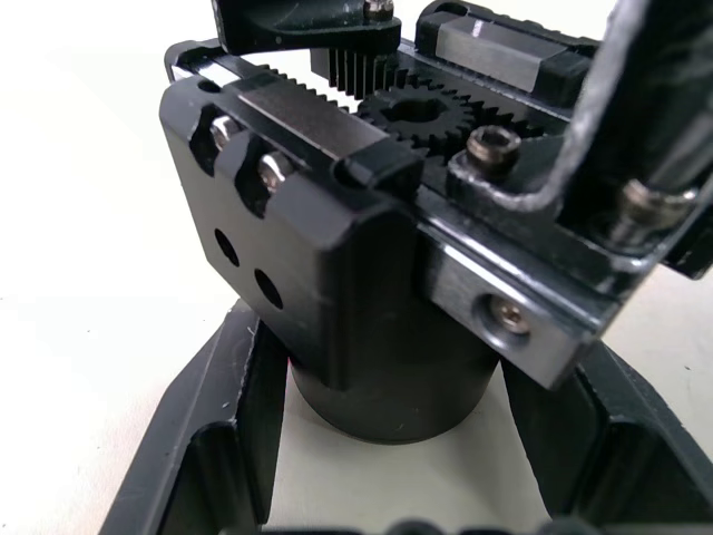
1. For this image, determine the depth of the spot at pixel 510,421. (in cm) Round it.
approximately 9 centimetres
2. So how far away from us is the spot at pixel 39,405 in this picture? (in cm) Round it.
approximately 9 centimetres
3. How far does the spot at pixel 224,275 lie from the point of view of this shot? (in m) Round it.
approximately 0.07 metres
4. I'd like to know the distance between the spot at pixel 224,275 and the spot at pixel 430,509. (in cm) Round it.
approximately 6 centimetres
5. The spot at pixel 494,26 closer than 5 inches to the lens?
yep
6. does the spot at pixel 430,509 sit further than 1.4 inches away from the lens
yep
